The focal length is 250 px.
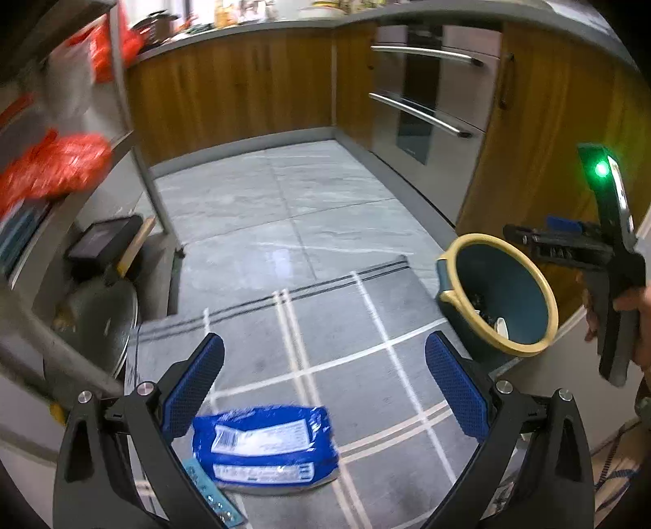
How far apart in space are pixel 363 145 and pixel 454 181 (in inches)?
24.52

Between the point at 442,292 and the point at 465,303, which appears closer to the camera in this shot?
the point at 465,303

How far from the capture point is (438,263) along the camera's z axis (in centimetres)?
38.0

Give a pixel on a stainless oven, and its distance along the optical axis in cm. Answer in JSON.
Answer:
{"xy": [427, 101], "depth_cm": 60.2}

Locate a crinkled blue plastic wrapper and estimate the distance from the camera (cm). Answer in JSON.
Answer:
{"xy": [267, 445], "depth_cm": 21.8}

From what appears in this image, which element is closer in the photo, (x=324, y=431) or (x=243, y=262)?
(x=324, y=431)

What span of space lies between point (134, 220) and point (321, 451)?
2.170 feet

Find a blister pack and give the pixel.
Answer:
(214, 494)

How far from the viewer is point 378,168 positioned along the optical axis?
1.06 m

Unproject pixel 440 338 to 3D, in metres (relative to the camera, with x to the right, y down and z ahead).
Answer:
(0.051, 0.031, 0.097)

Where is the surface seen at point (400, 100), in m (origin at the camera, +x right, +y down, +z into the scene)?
(0.279, -0.598, 0.725)

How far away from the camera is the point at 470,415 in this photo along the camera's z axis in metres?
0.06

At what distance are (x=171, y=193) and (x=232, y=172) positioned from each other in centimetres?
35.1

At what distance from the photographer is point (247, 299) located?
375 mm

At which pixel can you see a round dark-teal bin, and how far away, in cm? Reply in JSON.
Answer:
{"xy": [500, 296], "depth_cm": 46.1}

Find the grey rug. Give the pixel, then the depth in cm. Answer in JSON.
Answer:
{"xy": [346, 325], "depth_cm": 34.7}

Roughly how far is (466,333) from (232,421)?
34.7 centimetres

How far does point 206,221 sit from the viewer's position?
0.91 m

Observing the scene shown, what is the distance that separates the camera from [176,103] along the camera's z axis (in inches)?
37.81

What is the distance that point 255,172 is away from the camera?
46.05 inches

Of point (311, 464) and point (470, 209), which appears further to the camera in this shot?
point (470, 209)

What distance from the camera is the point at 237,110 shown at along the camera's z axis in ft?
3.71
